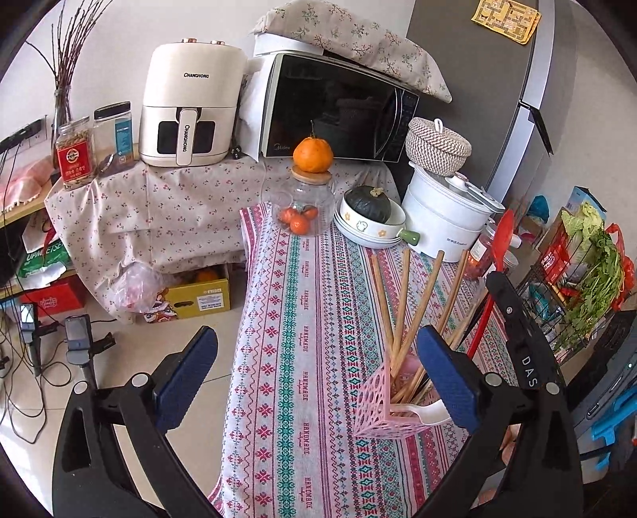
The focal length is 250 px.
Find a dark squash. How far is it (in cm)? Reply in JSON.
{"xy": [370, 202], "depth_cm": 48.2}
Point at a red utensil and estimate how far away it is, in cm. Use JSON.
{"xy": [503, 236], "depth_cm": 16.5}
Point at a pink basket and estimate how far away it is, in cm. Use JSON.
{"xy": [374, 421], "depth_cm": 19.4}
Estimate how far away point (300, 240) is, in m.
0.493
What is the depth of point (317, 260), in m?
0.461
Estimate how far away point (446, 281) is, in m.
0.504
